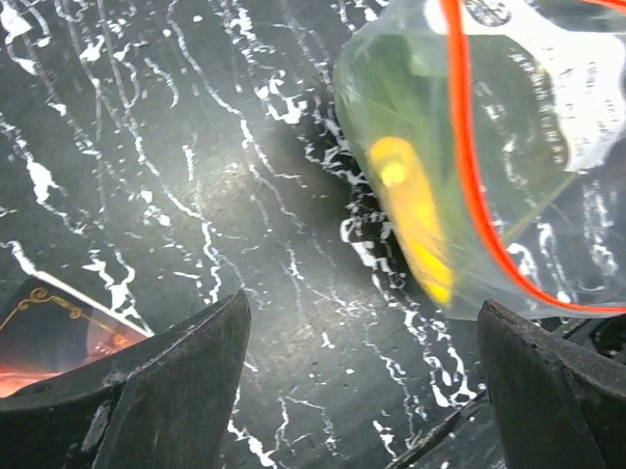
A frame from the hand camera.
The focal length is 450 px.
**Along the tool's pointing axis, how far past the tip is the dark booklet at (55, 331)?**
Along where the gripper points, the separation between its tips and the dark booklet at (55, 331) is 6.8 centimetres.

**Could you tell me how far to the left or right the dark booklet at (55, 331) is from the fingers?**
The horizontal offset in the image from the tool tip to the dark booklet at (55, 331) is 20.9 centimetres to the left.

